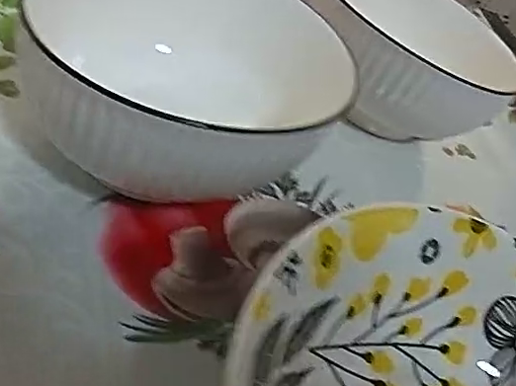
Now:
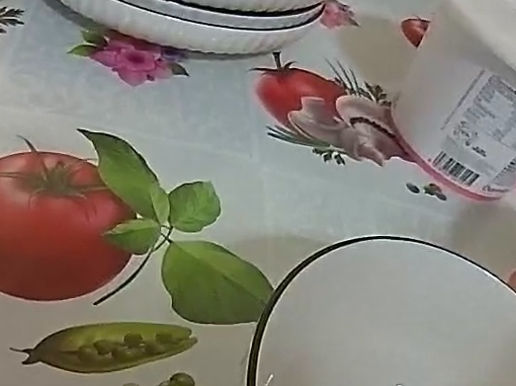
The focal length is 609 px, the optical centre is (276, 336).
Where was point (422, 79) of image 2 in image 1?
out of view
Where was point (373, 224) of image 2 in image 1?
hidden
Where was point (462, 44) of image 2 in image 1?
out of view
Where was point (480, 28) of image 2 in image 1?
out of view
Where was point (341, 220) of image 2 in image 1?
hidden
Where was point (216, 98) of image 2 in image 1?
out of view
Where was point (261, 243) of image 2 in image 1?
hidden
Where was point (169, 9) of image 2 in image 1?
out of view
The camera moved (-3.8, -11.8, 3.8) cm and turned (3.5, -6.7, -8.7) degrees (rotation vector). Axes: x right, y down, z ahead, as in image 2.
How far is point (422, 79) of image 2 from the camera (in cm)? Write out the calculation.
Match in image 1: out of view, so can't triangulate
Depth ~ 29.0 cm
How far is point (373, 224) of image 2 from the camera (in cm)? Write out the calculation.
Match in image 1: hidden, so can't triangulate
Depth ~ 27.1 cm
